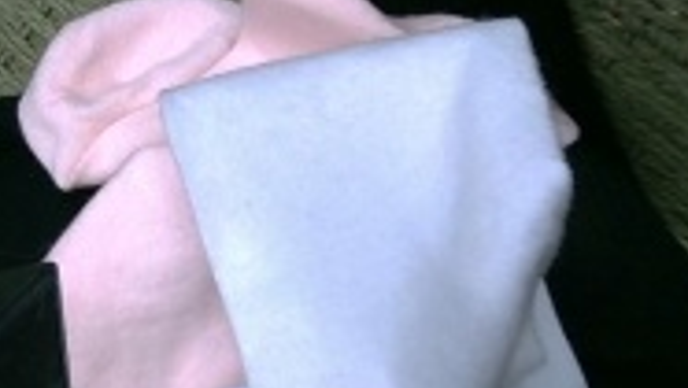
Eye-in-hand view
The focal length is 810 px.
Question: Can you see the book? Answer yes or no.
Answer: no

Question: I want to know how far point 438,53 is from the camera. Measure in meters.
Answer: approx. 0.173 meters

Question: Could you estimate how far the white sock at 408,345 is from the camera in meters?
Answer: approx. 0.168 meters

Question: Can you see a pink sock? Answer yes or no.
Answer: yes

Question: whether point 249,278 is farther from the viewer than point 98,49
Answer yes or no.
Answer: no

